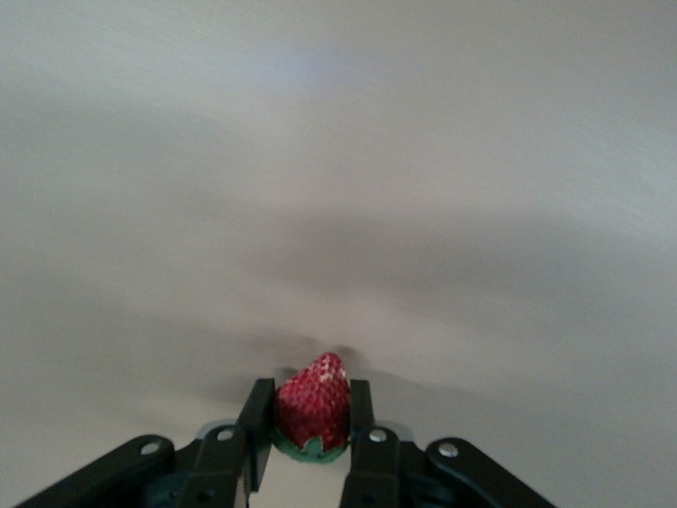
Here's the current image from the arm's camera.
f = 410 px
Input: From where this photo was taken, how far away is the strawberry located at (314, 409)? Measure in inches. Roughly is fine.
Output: 5 inches
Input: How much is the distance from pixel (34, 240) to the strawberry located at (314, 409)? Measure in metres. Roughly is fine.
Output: 0.13 metres
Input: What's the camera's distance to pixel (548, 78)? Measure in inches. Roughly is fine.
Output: 6 inches
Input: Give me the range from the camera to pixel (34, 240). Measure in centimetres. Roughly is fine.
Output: 16 centimetres
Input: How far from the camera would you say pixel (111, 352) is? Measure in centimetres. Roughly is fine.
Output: 17 centimetres
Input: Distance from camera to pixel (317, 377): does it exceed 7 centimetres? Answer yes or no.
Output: Yes
